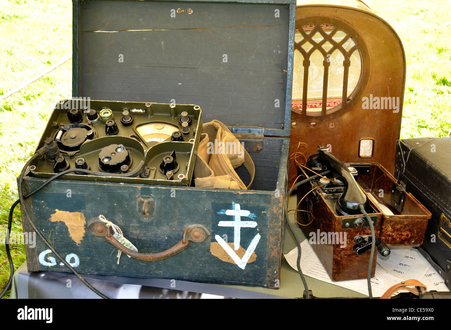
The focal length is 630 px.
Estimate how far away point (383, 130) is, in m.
1.601
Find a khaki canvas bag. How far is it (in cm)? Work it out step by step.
Pixel: (221, 159)
Endpoints: (210, 122), (230, 188)
Size in pixels = sqrt((230 - 210)^2 + (188 - 122)^2) = 69 px
Actual size: about 15.0 cm
Distance from the camera = focal length * actual size / size in pixels = 630 * 15.0 / 69 = 137.0 cm
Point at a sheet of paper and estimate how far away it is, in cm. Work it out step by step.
Pixel: (323, 275)
Endpoints: (284, 255), (381, 294)
Size in pixels = sqrt((381 - 284)^2 + (294 - 255)^2) = 105 px
Actual size: about 21.5 cm
Distance from the camera = focal length * actual size / size in pixels = 630 * 21.5 / 105 = 129.0 cm
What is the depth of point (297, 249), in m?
1.351
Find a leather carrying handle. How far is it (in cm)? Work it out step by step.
Pixel: (174, 250)
Endpoints: (90, 232), (205, 240)
Size in pixels = sqrt((205 - 90)^2 + (240 - 232)^2) = 115 px
Actual size: about 21.5 cm
Distance from the camera = focal length * actual size / size in pixels = 630 * 21.5 / 115 = 117.8 cm
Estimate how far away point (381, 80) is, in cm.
155.5
